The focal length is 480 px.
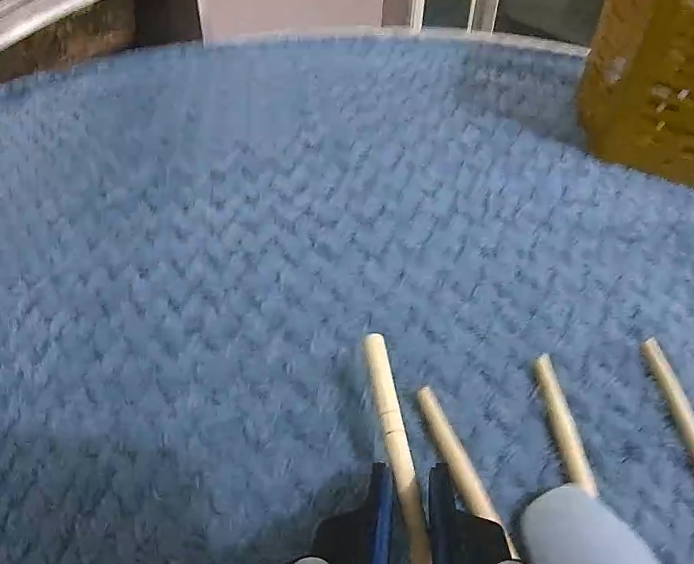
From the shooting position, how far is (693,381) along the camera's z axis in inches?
5.73

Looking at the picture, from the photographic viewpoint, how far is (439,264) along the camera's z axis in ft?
0.599

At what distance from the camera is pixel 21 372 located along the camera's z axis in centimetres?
15.7

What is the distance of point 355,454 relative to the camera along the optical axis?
135mm

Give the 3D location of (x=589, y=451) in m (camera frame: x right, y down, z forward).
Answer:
(0.076, 0.052, 0.132)

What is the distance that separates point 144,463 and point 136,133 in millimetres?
197

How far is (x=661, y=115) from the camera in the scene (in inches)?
7.96

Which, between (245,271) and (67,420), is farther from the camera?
(245,271)

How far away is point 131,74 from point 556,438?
357 millimetres

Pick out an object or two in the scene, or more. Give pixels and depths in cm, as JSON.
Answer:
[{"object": "pale blue spoon", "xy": [590, 551], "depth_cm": 10.2}, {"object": "blue towel", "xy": [158, 269], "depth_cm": 18.6}, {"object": "cream chopstick", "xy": [386, 394], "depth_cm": 13.9}]

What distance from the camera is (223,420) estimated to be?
0.143 meters

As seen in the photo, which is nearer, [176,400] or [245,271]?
[176,400]

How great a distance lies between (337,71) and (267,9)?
78.4 cm

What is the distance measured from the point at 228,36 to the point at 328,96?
0.757 meters

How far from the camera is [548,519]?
0.370 feet

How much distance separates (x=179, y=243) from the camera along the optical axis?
19.5 cm

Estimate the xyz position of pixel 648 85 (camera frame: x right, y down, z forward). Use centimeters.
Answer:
(14.3, -10.5, 19.3)
